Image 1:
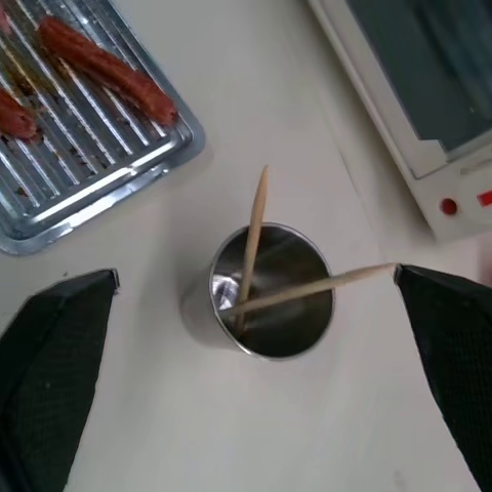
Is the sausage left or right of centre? left
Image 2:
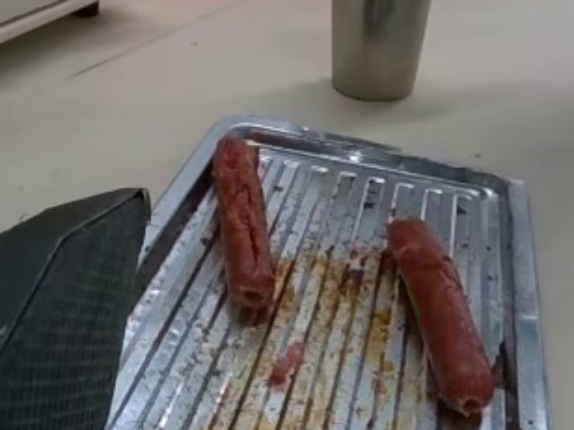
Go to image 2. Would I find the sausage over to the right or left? right
